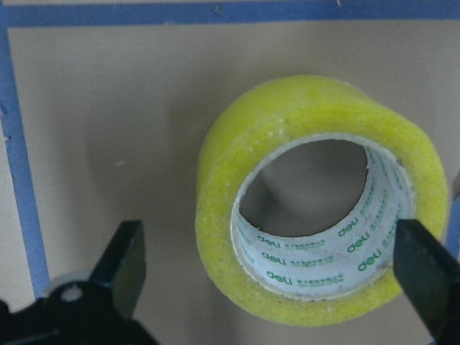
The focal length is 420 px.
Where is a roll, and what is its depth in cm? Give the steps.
Pixel: (327, 277)
Opposite edges: (247, 310), (374, 101)
Size in the image = sqrt((374 - 247)^2 + (310 - 101)^2) = 245 px
True size ≈ 11.0 cm
Depth = focal length * true size / size in the image = 420 * 11.0 / 245 = 18.9 cm
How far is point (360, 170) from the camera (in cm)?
22.7
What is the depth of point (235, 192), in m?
0.17
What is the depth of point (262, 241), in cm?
22.2
